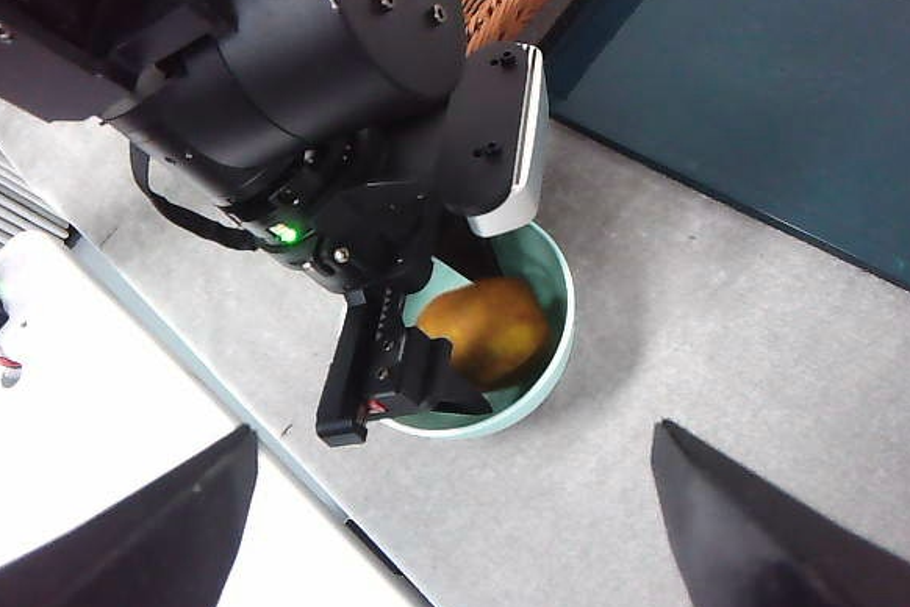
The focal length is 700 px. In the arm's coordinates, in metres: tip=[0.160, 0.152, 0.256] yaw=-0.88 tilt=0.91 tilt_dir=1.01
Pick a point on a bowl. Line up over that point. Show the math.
Bowl: pixel (527, 254)
Going straight down, the gripper lands at: (642, 568)
Offset right in the picture: about -0.034 m
Offset up in the picture: about 0.140 m
Picture right, in the arm's axes = (cos(yaw), sin(yaw)) = (cos(-0.88), sin(-0.88)) = (0.637, -0.771)
Picture up, in the arm's axes = (-sin(yaw), cos(yaw)) = (0.771, 0.637)
Move = offset right * picture right + offset up * picture up = -0.034 * (0.637, -0.771) + 0.140 * (0.771, 0.637) = (0.086, 0.115) m
Goal = tip + move = (0.160, 0.152) + (0.086, 0.115) = (0.246, 0.267) m
Length of the move = sqrt(0.086^2 + 0.115^2) = 0.144 m
Already lined up (within 0.02 m)? 0.144 >= 0.02, so no
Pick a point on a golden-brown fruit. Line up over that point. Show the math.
Golden-brown fruit: pixel (493, 321)
Going straight down, the gripper lands at: (642, 568)
Offset right in the picture: about -0.049 m
Offset up in the picture: about 0.101 m
Picture right, in the arm's axes = (cos(yaw), sin(yaw)) = (cos(-0.88), sin(-0.88)) = (0.637, -0.771)
Picture up, in the arm's axes = (-sin(yaw), cos(yaw)) = (0.771, 0.637)
Move = offset right * picture right + offset up * picture up = -0.049 * (0.637, -0.771) + 0.101 * (0.771, 0.637) = (0.047, 0.102) m
Goal = tip + move = (0.160, 0.152) + (0.047, 0.102) = (0.207, 0.254) m
Length of the move = sqrt(0.047^2 + 0.102^2) = 0.112 m
Already lined up (within 0.02 m)? 0.112 >= 0.02, so no
